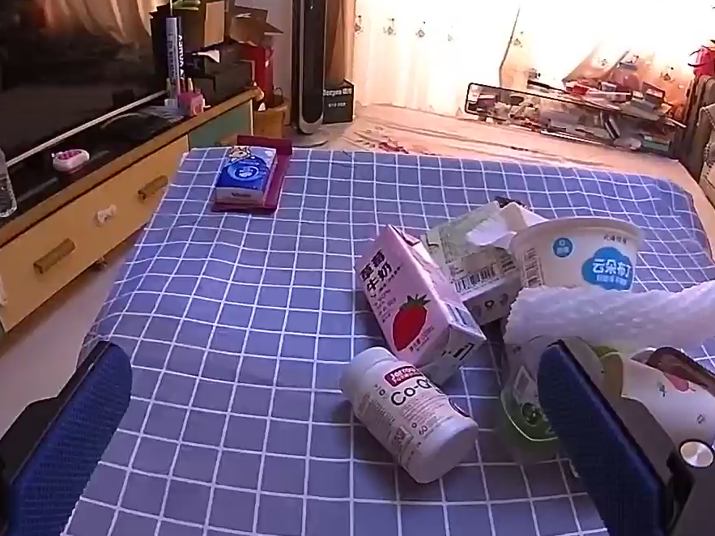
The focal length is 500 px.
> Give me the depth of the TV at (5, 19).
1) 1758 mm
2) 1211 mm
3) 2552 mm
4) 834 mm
2
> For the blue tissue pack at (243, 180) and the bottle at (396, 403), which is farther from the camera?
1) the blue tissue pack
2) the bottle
1
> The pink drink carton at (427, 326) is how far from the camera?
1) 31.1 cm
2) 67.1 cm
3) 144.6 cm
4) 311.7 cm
1
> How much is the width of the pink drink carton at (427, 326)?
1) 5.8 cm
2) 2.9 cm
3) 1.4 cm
1
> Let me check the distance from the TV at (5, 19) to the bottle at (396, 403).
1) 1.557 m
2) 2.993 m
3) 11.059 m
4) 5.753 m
1
